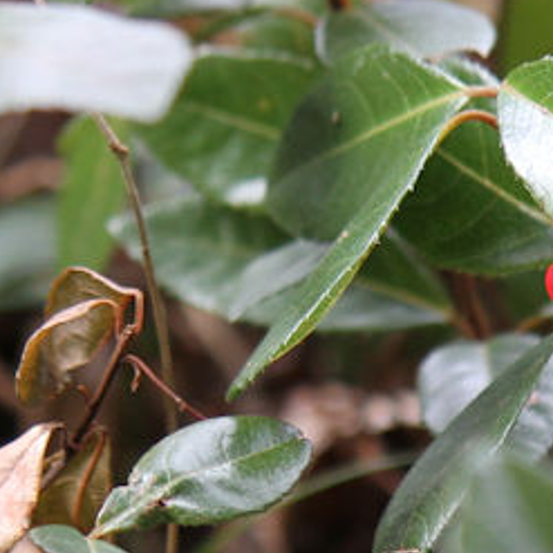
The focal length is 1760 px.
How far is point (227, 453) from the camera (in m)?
0.187
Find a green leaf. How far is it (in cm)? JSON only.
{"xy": [350, 173], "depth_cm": 20.7}
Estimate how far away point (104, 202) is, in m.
0.267
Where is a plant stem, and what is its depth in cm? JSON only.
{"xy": [142, 238], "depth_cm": 21.0}
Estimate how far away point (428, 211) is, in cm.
21.1
